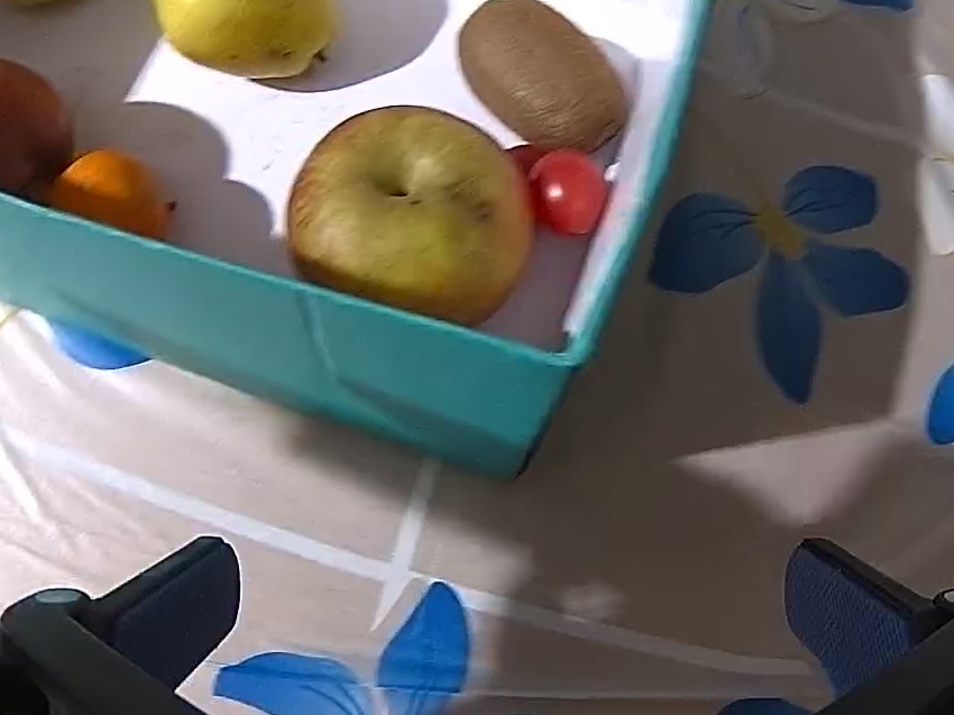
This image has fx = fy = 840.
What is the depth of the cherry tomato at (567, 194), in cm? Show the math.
Physical size ≈ 2.6 cm
Endpoints: (567, 150), (567, 237)
Size in the image = 237 - 150 = 87 px
Distance = focal length × physical size / size in the image = 840 × 2.6 / 87 = 25.1 cm
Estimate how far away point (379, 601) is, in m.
0.239
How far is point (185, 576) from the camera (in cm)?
10.5
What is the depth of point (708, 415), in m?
0.269
